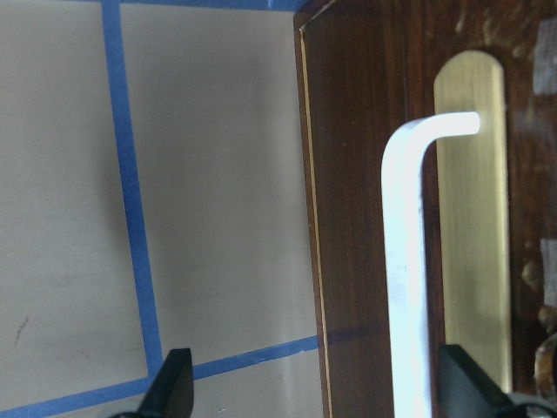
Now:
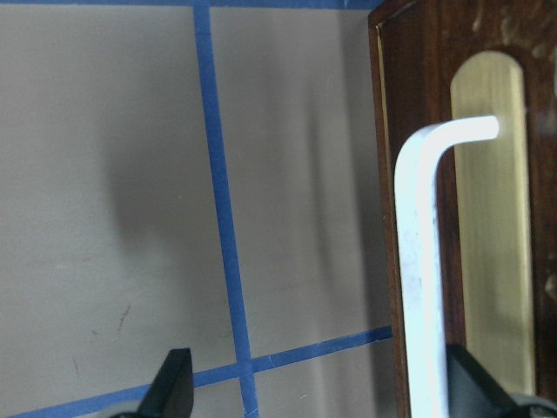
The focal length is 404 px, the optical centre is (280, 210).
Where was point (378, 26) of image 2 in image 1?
[301, 29]
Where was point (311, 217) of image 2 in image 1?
[231, 224]
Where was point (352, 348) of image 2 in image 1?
[275, 360]
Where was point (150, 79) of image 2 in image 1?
[51, 77]
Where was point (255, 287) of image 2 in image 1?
[169, 297]
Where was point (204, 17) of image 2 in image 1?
[114, 14]
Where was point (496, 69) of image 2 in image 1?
moved
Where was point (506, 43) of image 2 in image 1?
moved
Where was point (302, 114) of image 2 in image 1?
[221, 117]
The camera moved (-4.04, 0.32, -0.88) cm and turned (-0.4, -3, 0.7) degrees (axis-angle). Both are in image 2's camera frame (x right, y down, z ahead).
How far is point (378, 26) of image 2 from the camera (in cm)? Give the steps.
In image 1: (301, 29)
Lens distortion: small
With the camera's turn undone = (301, 29) rotated by (0.4, 3, -0.7) degrees = (320, 24)
Parallax in x = 320 - 378 = -58 px
Pixels from centre = 320 - 280 = 40 px
Depth = (focal length * move right - pixels from centre * move ahead) / parallax = (404 * (-4.04) - 40 * (-0.88)) / (-58) = (-1632.16 - (-35.2)) / (-58) = -1596.96 / (-58) = 27.5 cm
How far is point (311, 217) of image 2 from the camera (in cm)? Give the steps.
In image 1: (231, 224)
Lens distortion: small
With the camera's turn undone = (231, 224) rotated by (0.4, 3, -0.7) degrees = (253, 222)
Parallax in x = 253 - 311 = -58 px
Pixels from centre = 253 - 280 = -27 px
Depth = (focal length * move right - pixels from centre * move ahead) / parallax = (404 * (-4.04) - (-27) * (-0.88)) / (-58) = (-1632.16 - 23.76) / (-58) = -1655.92 / (-58) = 28.6 cm
